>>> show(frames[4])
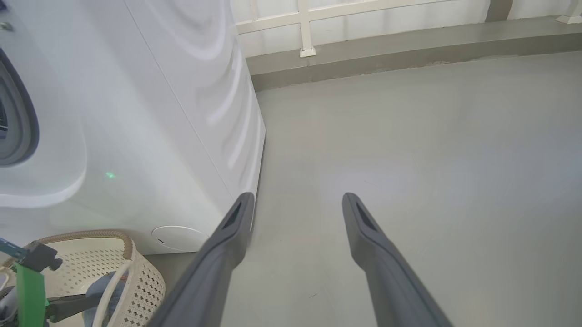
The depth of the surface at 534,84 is 62.5 centimetres.
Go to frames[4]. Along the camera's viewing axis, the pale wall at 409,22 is 92.0 centimetres out.
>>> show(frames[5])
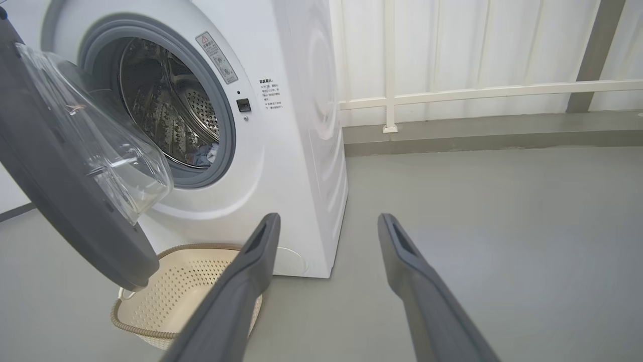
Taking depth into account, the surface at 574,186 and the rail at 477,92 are 51.4 centimetres apart.
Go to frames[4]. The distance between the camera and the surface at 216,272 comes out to 6.6 centimetres.
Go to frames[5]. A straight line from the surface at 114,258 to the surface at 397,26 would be 116.9 centimetres long.
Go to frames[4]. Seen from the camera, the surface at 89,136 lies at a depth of 23.7 centimetres.
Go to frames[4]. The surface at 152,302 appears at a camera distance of 35.4 centimetres.
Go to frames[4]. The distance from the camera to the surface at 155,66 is 23.1 centimetres.
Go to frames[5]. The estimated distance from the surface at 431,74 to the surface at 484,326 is 98.1 centimetres.
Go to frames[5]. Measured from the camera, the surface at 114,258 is 25.5 centimetres away.
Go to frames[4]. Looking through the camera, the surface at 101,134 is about 23.4 centimetres away.
